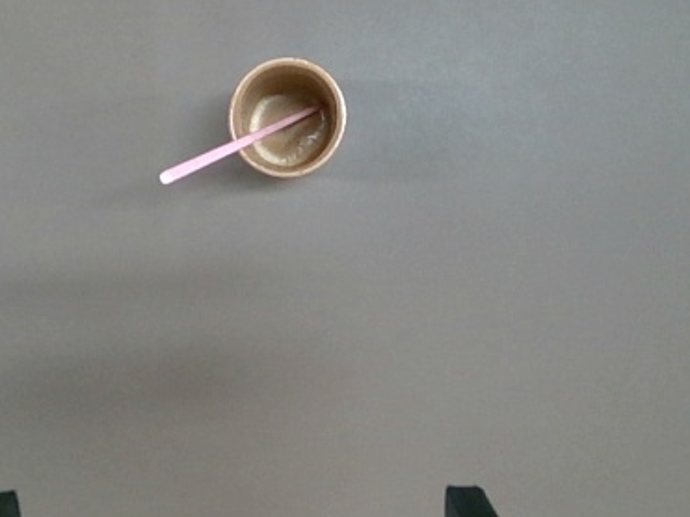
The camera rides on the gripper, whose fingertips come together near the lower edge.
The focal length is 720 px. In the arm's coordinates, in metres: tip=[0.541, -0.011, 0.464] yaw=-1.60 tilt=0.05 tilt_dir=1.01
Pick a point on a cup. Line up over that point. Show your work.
Cup: at (283, 86)
Spot straight below the gripper: (286, 259)
Offset right in the image ≈ 0.001 m
Offset up in the image ≈ 0.140 m
Image right, in the arm's axes = (cos(yaw), sin(yaw)) = (cos(-1.60), sin(-1.60)) = (-0.029, -1.000)
Image up, in the arm's axes = (-sin(yaw), cos(yaw)) = (1.000, -0.029)
Move = offset right × image right + offset up × image up = 0.001 × (-0.029, -1.000) + 0.140 × (1.000, -0.029) = (0.140, -0.005) m
Goal = tip + move = (0.541, -0.011) + (0.140, -0.005) = (0.681, -0.016) m
Distance to move = √(0.140² + (-0.005)²) = 0.140 m
Lined up before moving (within 0.02 m)? 0.140 ≥ 0.02, so no
